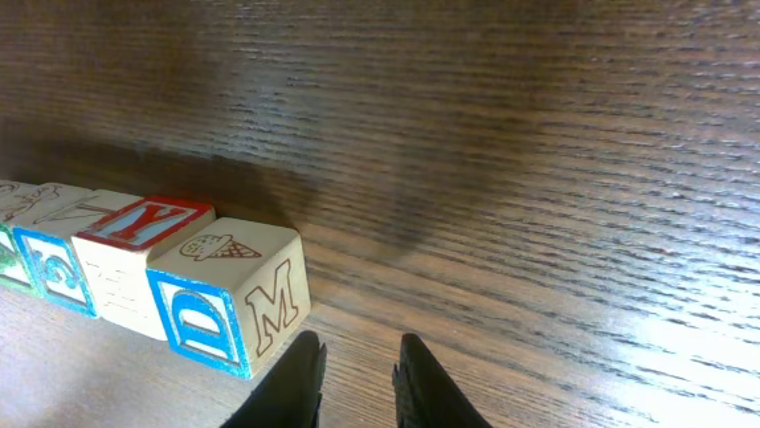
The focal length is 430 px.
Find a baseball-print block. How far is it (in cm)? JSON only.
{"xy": [229, 278], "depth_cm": 10.4}
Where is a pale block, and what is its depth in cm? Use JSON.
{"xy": [47, 228], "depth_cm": 13.1}
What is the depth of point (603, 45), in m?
0.077
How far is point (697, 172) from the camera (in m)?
0.078
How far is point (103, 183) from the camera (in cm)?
16.2
